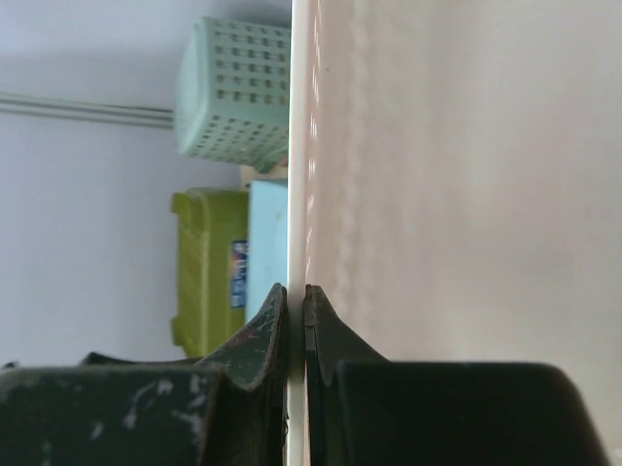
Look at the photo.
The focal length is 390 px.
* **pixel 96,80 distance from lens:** 76.7 centimeters
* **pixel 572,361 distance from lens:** 21.2 centimeters
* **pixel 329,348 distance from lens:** 8.5 centimeters
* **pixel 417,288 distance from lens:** 21.7 centimeters
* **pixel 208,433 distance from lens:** 3.0 centimeters
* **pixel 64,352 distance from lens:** 79.5 centimeters
